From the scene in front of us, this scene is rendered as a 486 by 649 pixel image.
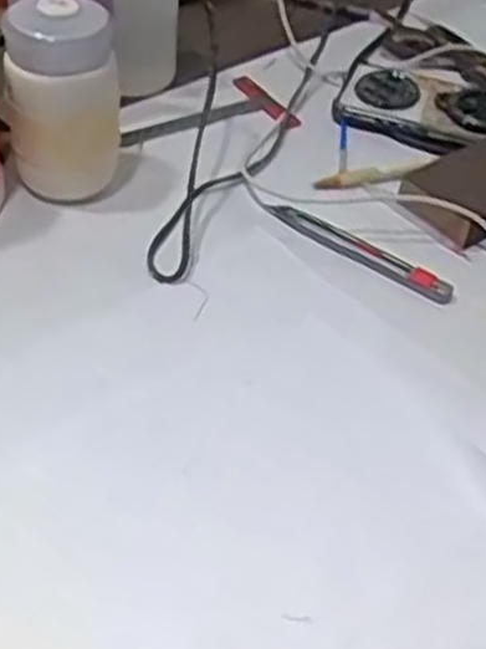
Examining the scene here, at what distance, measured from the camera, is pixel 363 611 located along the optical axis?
44.4 cm

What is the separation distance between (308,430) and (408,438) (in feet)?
0.186

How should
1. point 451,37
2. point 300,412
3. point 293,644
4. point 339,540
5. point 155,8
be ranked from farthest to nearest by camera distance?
point 451,37 > point 155,8 > point 300,412 > point 339,540 > point 293,644

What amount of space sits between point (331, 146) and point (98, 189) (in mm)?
217

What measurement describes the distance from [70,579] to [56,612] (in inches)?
0.77

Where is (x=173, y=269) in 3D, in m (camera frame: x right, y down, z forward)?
(-0.047, -0.037, 0.623)

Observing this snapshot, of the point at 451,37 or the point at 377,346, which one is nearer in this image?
the point at 377,346

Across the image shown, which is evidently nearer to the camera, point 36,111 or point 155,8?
point 36,111

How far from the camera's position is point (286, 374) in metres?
0.558

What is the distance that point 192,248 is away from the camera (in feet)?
2.105

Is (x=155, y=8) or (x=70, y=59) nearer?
(x=70, y=59)

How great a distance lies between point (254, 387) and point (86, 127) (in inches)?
9.31

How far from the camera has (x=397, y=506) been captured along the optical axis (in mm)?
488

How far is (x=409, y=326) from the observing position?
610mm

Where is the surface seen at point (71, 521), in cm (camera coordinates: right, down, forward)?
(-8.9, 10.2, 46.8)

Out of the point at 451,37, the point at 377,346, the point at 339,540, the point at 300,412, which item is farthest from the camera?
the point at 451,37

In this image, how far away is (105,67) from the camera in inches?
24.44

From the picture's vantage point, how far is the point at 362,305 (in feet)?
2.034

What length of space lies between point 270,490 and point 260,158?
330 mm

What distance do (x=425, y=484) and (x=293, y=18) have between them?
66.0 cm

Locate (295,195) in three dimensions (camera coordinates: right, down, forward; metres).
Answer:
(0.040, -0.098, 0.705)

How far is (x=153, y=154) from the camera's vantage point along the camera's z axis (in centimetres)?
74.7

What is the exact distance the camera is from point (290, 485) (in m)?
0.505
